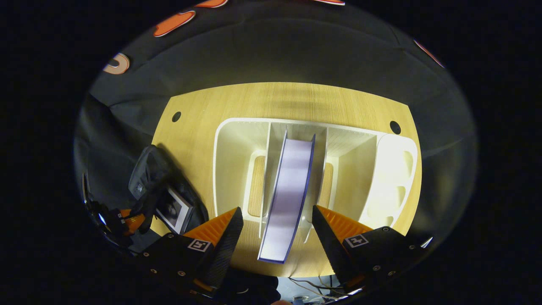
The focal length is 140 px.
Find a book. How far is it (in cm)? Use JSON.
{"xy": [288, 191], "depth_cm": 11.8}
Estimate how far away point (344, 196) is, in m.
0.258
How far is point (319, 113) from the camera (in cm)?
37.1
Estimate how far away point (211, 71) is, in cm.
32.0
